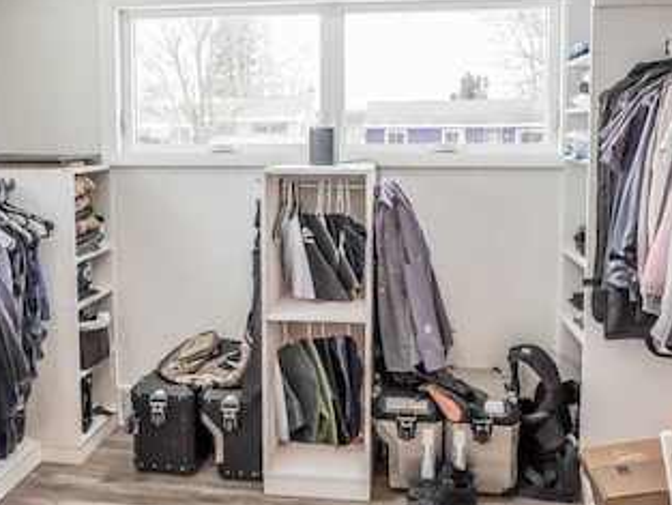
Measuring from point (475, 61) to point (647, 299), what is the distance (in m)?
1.53

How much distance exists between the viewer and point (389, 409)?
256cm

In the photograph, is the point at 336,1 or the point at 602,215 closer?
the point at 602,215

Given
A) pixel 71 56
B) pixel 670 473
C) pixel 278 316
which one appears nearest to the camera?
pixel 670 473

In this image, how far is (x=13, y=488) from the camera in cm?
259

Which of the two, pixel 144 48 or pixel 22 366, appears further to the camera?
pixel 144 48

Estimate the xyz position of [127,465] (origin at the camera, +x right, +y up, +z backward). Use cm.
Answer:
(-91, -90, -279)

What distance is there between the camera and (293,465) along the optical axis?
2.62 meters

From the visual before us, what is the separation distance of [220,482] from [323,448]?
45 cm

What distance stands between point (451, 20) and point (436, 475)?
197 cm

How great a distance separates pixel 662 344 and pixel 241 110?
6.97ft

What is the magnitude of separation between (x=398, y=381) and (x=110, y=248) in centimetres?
152

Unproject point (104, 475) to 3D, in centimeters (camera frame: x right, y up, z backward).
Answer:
(-98, -92, -270)

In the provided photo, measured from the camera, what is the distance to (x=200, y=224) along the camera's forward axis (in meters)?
3.01

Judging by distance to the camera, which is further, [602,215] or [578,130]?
[578,130]

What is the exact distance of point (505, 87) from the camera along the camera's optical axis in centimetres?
284

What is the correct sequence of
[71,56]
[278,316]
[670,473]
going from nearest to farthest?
[670,473] < [278,316] < [71,56]

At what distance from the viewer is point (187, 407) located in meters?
2.66

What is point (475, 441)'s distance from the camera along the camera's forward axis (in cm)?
255

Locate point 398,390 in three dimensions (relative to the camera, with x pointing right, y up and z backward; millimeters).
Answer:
(253, -552, -2667)

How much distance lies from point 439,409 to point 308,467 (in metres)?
0.58

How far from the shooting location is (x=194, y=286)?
3074 mm

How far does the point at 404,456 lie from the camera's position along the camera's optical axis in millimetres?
2566
